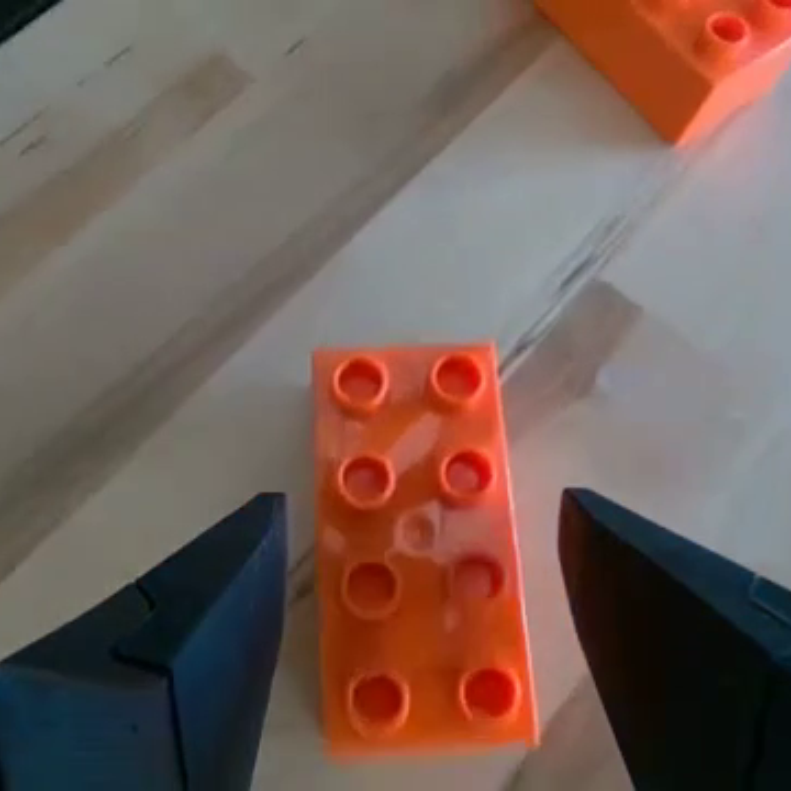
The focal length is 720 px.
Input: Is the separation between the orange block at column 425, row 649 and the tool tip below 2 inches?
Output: yes
